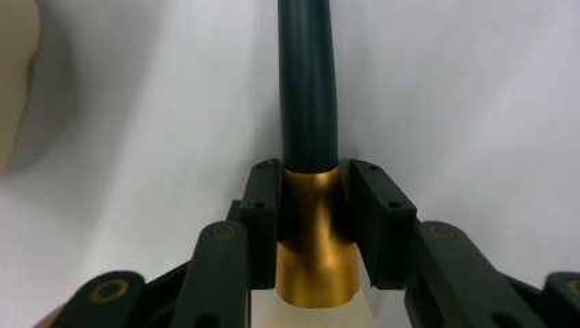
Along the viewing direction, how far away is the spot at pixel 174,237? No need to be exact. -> Somewhere near 11 cm.
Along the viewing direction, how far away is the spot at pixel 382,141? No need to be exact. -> Somewhere near 10 cm.
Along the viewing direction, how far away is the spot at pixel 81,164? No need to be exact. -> Somewhere near 10 cm.
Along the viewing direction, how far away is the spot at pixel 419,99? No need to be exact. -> Somewhere near 10 cm.
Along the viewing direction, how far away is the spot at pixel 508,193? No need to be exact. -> Somewhere near 11 cm.
